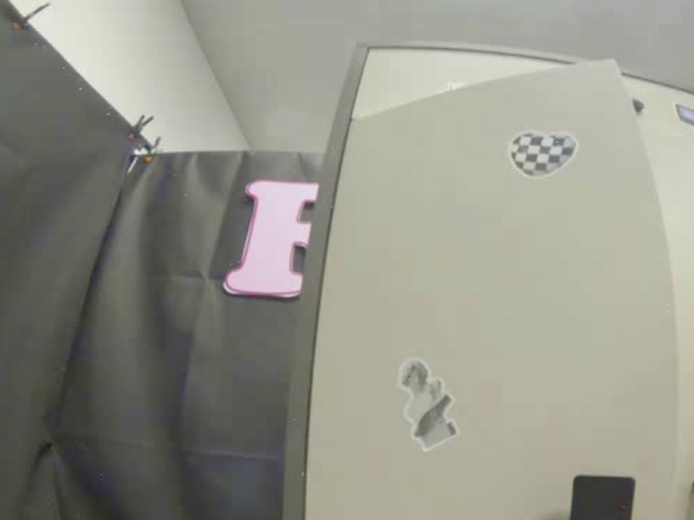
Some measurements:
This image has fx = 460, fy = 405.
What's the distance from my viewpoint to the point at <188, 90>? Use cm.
205.0 cm

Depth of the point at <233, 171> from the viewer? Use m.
1.211 m

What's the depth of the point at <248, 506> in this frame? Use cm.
78.4 cm

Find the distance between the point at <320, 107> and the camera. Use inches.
100.3 in

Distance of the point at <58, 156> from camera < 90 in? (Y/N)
Y

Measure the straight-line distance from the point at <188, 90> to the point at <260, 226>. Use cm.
142.8 cm

